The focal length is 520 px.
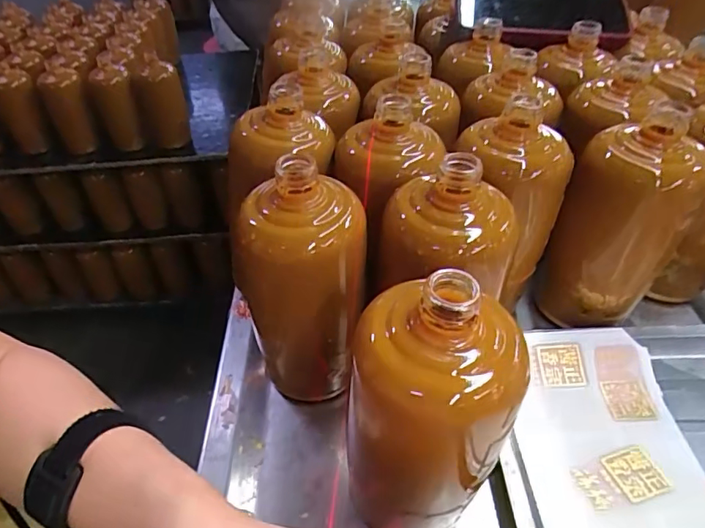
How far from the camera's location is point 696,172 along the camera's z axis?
14.71 inches

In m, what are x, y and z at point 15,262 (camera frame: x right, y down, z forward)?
(-0.824, -0.004, 1.197)

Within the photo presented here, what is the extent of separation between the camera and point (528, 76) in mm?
448

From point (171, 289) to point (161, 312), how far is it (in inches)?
3.40

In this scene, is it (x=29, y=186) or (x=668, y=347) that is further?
(x=29, y=186)

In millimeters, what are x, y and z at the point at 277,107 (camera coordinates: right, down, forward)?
(-56, -115, 373)

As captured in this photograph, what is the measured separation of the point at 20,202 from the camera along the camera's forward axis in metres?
1.108

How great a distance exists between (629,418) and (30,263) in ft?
4.215

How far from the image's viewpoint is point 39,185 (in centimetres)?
108.7

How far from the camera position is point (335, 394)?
397 mm

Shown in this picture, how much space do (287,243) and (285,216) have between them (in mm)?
16

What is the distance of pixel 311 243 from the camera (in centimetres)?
30.3

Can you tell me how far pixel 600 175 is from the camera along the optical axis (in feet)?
1.327

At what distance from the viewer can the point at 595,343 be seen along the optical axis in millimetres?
428

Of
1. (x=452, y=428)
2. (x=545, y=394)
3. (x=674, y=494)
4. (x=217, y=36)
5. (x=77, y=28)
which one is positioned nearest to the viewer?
(x=452, y=428)

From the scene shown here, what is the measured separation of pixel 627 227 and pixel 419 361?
0.855 feet

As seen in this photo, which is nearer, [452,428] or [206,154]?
[452,428]

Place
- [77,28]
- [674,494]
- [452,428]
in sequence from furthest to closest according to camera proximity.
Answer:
[77,28], [674,494], [452,428]

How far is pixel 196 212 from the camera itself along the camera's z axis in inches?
44.79

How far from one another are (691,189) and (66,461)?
0.418 meters

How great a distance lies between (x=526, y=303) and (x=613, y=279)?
7.5 cm

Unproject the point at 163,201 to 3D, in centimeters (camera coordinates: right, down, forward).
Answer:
(-42.5, -14.1, 112.4)

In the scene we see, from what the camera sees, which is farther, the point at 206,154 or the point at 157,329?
the point at 157,329
